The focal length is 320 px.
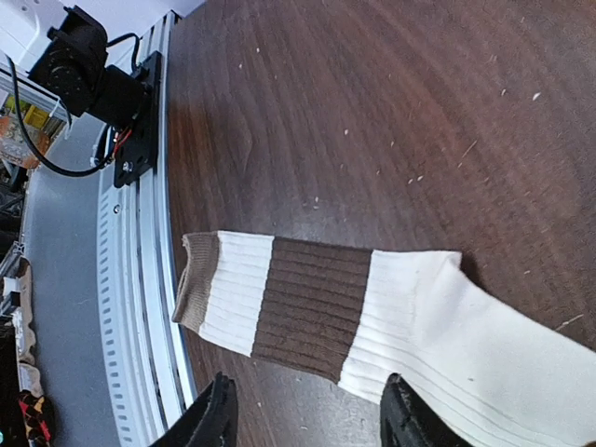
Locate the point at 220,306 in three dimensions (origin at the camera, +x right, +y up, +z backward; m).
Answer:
(-0.057, -0.059, -0.210)

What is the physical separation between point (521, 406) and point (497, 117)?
15.8 cm

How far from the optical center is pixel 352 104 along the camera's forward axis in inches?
7.95

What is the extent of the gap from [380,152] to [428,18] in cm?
12.1

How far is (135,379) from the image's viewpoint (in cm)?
23.2

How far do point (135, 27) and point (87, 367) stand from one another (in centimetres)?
52.1

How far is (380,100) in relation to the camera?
193 mm

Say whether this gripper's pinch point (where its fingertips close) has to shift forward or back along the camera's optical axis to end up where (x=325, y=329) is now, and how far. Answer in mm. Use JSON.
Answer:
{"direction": "forward", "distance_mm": 79}

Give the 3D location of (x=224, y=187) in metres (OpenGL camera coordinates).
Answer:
(-0.060, 0.026, -0.236)

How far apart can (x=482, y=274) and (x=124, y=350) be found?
11.56 inches

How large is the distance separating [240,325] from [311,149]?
0.126 meters

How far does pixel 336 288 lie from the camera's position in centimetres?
17.6

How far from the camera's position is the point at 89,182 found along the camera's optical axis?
362 millimetres

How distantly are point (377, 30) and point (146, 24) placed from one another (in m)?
0.435

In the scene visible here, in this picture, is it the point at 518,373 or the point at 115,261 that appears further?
the point at 115,261

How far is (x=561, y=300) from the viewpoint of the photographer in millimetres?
117

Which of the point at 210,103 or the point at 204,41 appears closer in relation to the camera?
the point at 210,103

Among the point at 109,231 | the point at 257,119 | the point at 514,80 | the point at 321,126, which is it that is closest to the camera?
the point at 514,80

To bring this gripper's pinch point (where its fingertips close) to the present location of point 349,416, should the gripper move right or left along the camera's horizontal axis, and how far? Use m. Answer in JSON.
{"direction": "right", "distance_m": 0.024}

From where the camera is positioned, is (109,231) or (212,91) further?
(109,231)

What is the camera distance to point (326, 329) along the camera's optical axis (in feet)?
0.562

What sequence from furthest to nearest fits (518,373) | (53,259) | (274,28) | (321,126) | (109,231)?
1. (53,259)
2. (109,231)
3. (274,28)
4. (321,126)
5. (518,373)

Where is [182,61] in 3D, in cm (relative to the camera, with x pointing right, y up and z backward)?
(-14.7, 19.4, -33.2)

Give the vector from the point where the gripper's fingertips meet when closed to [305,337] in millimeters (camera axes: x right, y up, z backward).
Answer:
(0, -13, -84)

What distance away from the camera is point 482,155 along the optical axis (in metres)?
0.154

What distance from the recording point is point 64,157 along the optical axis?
464 millimetres

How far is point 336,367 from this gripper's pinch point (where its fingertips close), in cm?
7.7
